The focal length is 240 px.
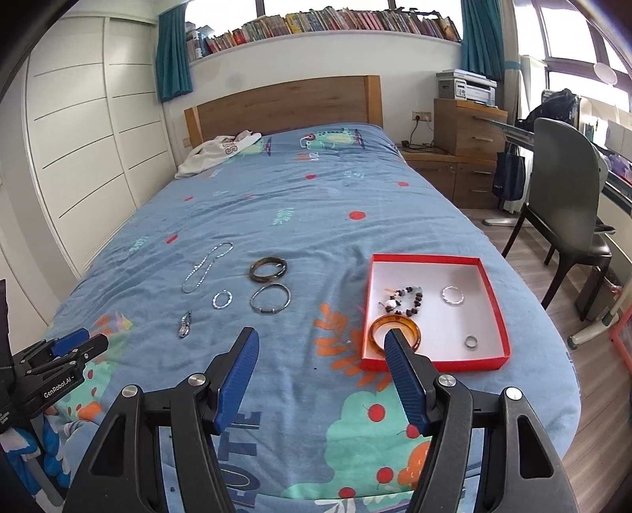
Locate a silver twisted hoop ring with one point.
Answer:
(451,295)

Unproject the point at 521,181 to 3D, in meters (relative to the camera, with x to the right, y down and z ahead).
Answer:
(1.399, -0.617, 1.197)

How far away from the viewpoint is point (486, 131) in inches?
49.14

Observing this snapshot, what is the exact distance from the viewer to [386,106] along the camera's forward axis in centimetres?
153.5

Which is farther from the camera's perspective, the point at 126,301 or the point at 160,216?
the point at 160,216

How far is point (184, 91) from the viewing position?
1.340 metres

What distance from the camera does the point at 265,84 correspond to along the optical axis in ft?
4.678

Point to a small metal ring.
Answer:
(471, 341)

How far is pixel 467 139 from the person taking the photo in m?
1.316

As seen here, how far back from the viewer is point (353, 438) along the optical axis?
0.225 meters

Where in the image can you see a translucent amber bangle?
(411, 326)

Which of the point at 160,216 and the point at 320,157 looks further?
the point at 320,157

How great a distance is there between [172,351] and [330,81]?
6.150 ft

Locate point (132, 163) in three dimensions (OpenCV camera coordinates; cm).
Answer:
(-135.5, -75.5, 122.9)

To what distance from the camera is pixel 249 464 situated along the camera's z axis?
214 mm

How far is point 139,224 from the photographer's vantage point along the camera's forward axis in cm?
82.1

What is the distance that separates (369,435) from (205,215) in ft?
2.503

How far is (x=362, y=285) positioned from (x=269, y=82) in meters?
1.818

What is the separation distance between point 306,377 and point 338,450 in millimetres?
108

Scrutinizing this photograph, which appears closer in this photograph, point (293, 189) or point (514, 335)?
point (514, 335)
